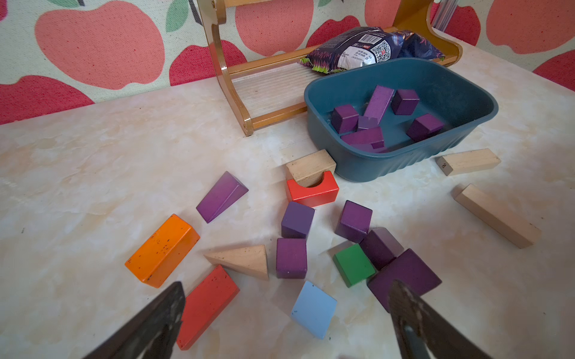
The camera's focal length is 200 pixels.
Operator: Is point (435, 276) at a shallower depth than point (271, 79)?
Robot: Yep.
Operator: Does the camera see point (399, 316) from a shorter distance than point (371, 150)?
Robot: Yep.
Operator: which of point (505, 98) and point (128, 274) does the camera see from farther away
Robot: Point (505, 98).
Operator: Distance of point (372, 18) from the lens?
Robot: 50.8 cm.
